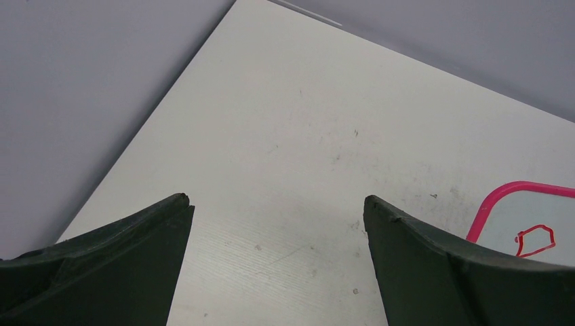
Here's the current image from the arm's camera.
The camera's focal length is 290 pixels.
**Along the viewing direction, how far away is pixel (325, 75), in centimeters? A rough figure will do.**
54 cm

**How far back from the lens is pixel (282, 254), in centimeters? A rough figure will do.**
39 cm

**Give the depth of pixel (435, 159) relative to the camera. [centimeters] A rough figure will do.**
48 cm

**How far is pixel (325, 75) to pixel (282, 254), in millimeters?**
330 mm

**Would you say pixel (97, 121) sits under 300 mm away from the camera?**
no

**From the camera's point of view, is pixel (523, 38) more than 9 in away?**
yes

